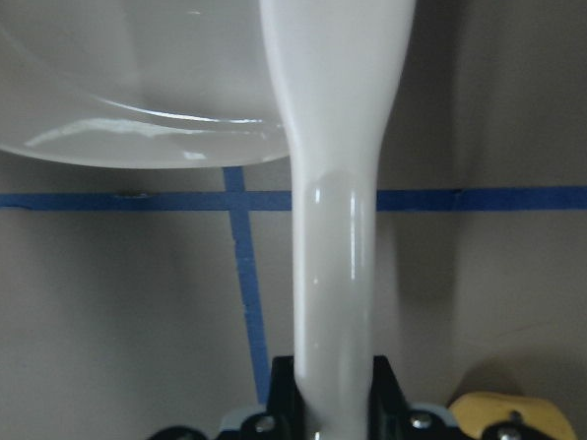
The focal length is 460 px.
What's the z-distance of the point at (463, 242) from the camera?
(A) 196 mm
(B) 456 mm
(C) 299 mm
(A)

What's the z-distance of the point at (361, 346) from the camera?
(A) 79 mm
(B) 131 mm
(B)

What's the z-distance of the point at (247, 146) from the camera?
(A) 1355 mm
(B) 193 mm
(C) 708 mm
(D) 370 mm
(B)

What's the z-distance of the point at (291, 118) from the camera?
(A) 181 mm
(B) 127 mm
(B)

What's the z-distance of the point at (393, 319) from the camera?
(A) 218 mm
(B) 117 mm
(A)

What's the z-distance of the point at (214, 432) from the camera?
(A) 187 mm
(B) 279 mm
(B)

